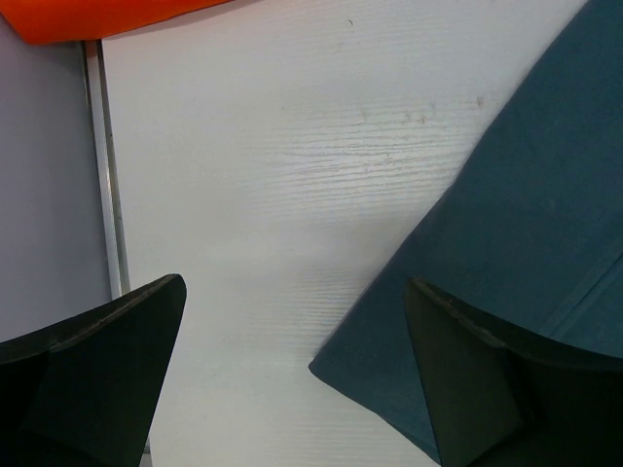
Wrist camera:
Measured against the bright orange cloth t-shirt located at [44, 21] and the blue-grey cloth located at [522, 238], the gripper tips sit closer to the blue-grey cloth.
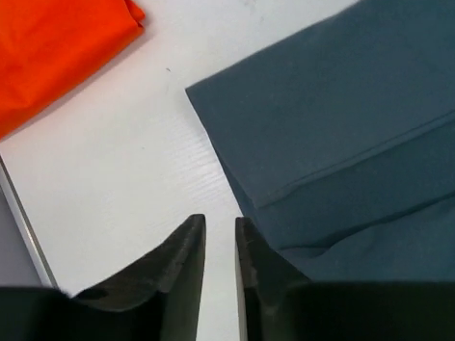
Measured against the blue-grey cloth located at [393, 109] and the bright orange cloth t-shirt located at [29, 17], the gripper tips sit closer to the blue-grey cloth.
